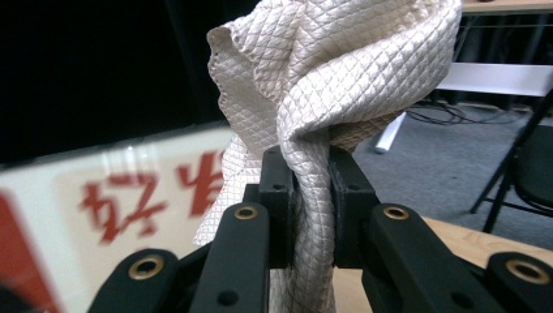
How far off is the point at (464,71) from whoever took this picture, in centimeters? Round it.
149cm

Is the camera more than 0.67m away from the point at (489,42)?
yes

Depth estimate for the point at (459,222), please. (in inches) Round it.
45in

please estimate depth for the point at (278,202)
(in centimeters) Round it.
8cm

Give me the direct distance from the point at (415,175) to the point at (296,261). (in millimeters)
1478mm

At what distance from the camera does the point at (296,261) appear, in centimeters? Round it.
8cm

